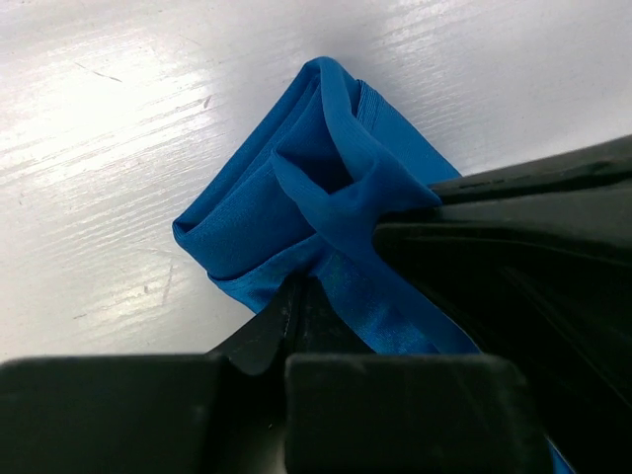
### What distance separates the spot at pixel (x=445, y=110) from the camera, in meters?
0.142 meters

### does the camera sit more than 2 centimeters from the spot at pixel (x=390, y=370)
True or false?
true

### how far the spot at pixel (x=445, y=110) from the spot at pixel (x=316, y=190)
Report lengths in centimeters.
7.4 centimeters

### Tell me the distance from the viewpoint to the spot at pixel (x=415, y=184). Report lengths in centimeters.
7.7 centimeters

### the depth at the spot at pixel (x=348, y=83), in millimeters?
116 millimeters

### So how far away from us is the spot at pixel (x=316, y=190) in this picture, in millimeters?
98 millimeters

